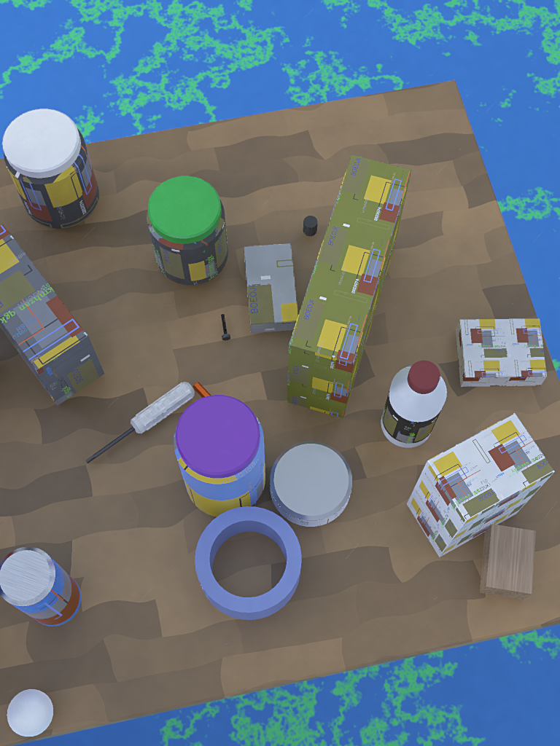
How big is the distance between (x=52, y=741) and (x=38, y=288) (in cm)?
93.6

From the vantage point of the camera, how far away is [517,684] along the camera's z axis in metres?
1.662

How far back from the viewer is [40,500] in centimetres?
103.5

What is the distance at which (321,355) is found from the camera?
3.059 ft

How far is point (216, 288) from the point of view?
1.131 metres

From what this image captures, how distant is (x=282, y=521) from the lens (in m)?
0.978

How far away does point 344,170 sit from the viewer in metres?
1.192

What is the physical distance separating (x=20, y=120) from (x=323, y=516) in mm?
540

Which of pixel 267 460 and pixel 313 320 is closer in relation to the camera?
pixel 313 320

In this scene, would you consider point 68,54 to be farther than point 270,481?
Yes

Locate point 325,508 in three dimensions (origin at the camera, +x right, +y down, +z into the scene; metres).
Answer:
(0.046, 0.137, 0.997)

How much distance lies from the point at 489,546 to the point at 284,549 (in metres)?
0.206

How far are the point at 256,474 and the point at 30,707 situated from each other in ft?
0.989

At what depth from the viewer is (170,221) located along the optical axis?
104.0 cm

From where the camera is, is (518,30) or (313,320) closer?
(313,320)

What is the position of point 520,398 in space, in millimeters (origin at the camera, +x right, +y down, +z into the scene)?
(265, 28, 1081)

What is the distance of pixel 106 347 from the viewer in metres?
1.102
